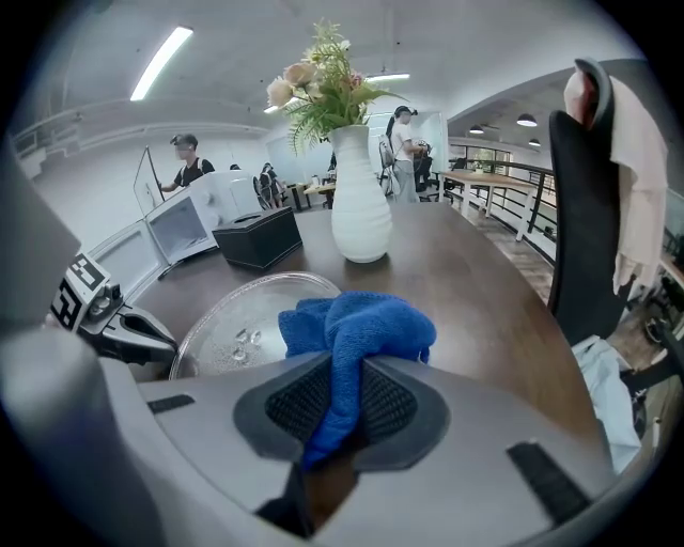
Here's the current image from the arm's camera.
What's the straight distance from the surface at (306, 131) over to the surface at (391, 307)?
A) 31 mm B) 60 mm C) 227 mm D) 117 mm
C) 227 mm
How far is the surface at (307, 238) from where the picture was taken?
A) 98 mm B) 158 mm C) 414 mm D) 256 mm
C) 414 mm
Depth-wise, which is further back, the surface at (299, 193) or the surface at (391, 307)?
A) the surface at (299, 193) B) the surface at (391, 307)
A) the surface at (299, 193)
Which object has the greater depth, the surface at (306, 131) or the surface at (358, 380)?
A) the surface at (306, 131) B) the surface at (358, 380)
A) the surface at (306, 131)
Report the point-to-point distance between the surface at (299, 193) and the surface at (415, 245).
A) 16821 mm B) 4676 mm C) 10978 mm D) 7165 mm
B) 4676 mm
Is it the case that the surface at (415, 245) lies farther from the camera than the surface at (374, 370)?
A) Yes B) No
A) Yes
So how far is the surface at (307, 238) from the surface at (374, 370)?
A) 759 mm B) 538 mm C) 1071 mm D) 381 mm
D) 381 mm
